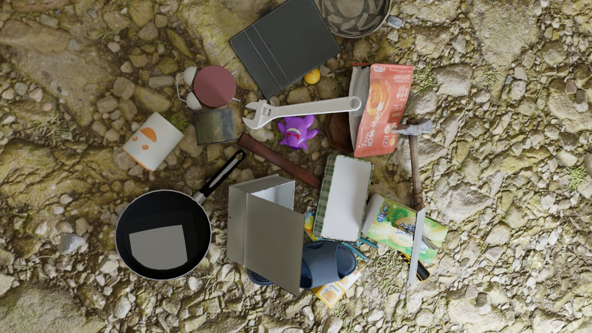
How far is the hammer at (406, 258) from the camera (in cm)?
110.7
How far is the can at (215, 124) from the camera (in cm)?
93.4
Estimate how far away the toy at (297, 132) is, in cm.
100.1
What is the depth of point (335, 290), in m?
1.052
